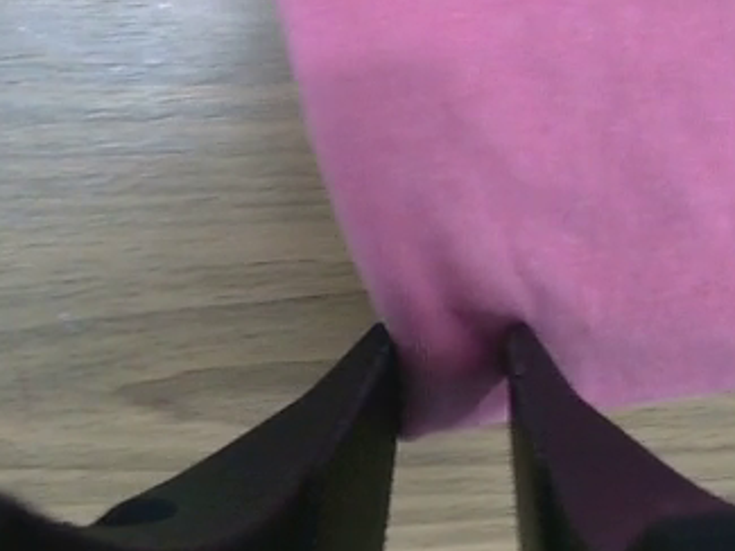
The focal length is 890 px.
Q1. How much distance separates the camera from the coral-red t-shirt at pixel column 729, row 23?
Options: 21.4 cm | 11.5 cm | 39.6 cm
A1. 11.5 cm

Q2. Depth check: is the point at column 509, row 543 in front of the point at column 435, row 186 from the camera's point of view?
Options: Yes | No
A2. No

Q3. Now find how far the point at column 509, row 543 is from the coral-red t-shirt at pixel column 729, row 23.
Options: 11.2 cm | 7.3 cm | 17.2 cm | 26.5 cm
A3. 11.2 cm

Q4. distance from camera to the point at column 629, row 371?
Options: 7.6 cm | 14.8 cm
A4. 14.8 cm

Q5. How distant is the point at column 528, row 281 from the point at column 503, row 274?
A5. 0.4 cm

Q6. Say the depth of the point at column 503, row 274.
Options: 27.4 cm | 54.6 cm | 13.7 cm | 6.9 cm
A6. 13.7 cm

